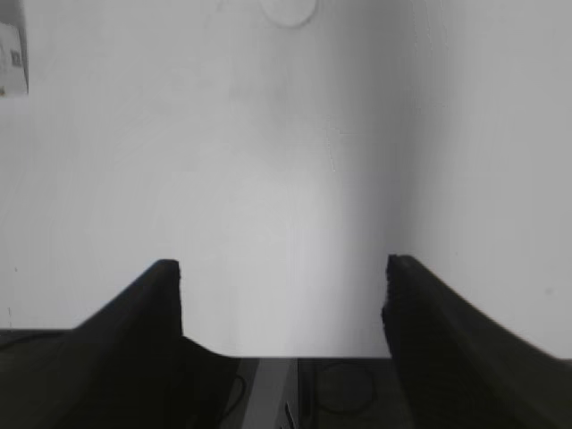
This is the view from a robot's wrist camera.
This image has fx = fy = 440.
> Is the bottle at (13,58) less than 50 cm from where the fingers end? True or false?
true
